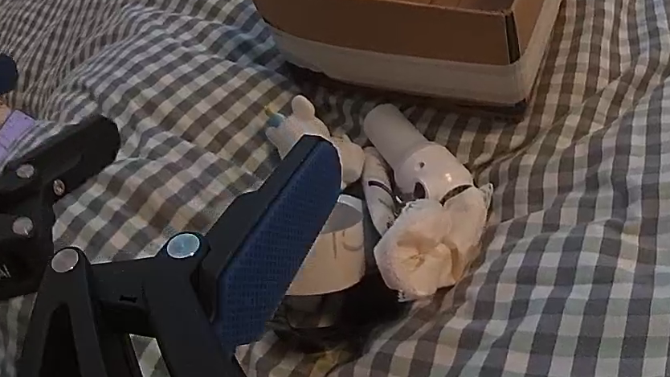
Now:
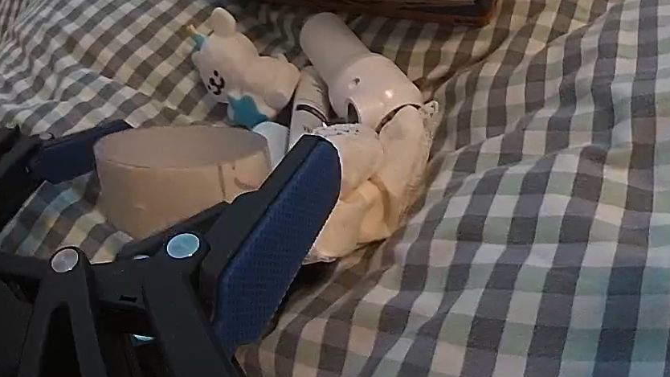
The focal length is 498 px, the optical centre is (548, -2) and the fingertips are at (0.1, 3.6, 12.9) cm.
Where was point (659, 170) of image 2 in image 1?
[661, 236]
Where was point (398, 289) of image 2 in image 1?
[471, 318]
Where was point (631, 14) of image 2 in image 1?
[640, 121]
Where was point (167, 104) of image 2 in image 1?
[244, 170]
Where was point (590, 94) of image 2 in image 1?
[610, 182]
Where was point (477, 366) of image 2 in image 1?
[538, 366]
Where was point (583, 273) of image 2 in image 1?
[611, 302]
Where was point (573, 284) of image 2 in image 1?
[604, 309]
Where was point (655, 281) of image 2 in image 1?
[659, 306]
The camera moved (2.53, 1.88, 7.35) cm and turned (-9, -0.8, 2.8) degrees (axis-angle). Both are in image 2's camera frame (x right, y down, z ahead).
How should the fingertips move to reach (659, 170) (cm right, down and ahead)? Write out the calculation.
Same point in image 1: (661, 236)
Lens distortion: too large to triangulate
Depth by eye: about 17.0 cm
Right of the camera: about 4.0 cm
Down from the camera: about 6.2 cm
Offset = (right, down, depth) - fingertips = (4.0, 6.2, 17.0) - (0.1, 3.6, 12.9) = (3.9, 2.6, 4.1) cm
Between the fingers? no
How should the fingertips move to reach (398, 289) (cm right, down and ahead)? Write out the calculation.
Same point in image 1: (471, 318)
Lens distortion: too large to triangulate
Depth by eye: about 14.5 cm
Right of the camera: about -5.2 cm
Down from the camera: about 10.1 cm
Offset = (right, down, depth) - fingertips = (-5.2, 10.1, 14.5) - (0.1, 3.6, 12.9) = (-5.3, 6.5, 1.6) cm
Between the fingers? no
